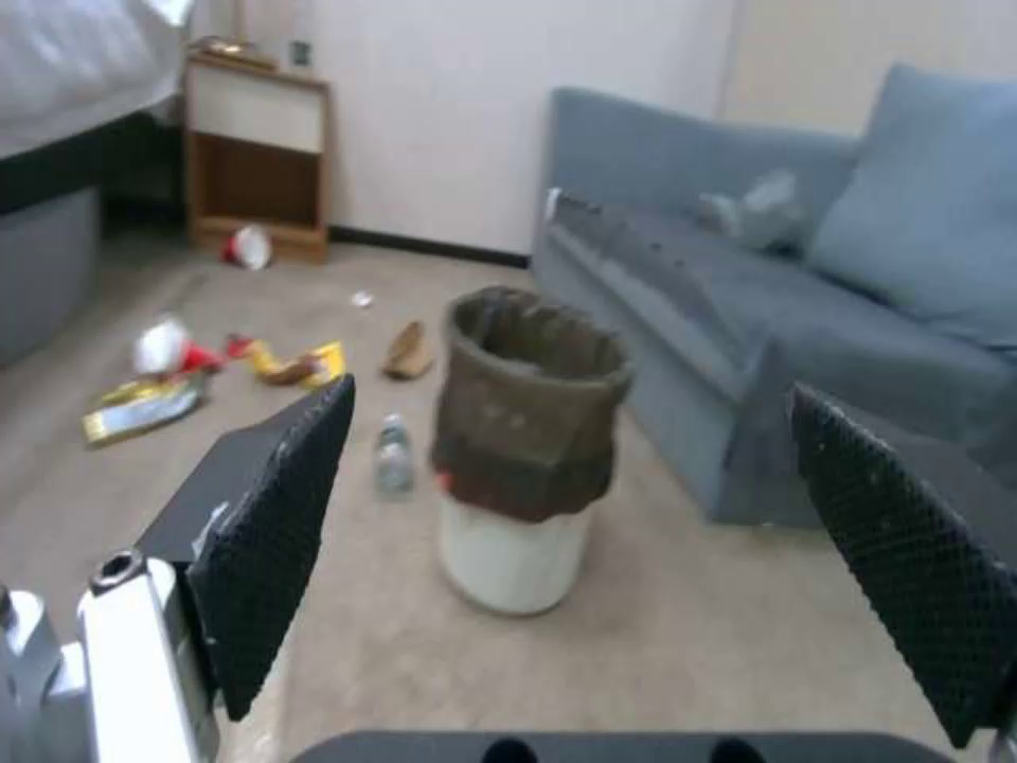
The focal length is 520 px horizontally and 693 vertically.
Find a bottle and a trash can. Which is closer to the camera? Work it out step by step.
Bottle: pixel (393, 457), depth ≈ 78.6 cm
Trash can: pixel (538, 379), depth ≈ 52.6 cm
Compare the depths: 52.6 < 78.6
Answer: trash can
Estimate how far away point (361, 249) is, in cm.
185.5
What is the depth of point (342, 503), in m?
0.753
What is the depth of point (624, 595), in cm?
71.6
